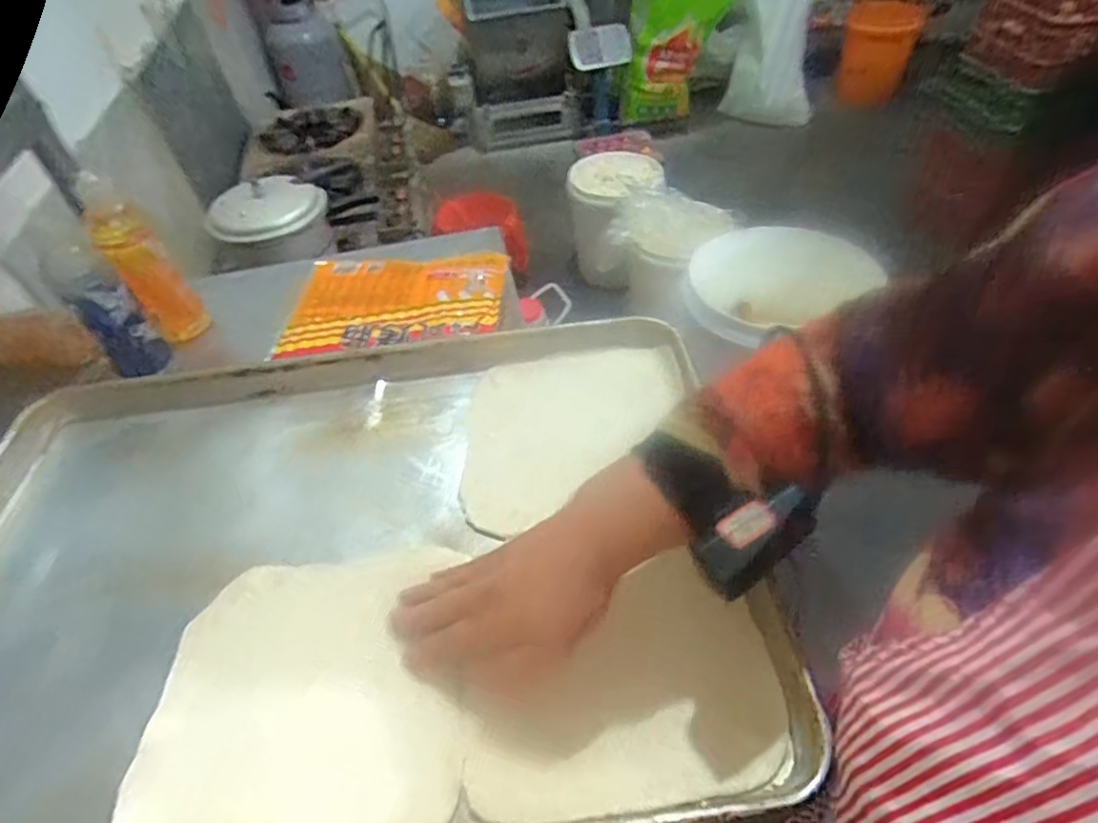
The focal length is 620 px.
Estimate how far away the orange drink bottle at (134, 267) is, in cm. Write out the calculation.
Endpoints: (76, 174), (199, 336)
True size ≈ 26.2 cm
Size in pixels = sqrt((199 - 76)^2 + (336 - 174)^2) = 203 px
Distance = focal length * true size / size in pixels = 620 * 26.2 / 203 = 80.0 cm
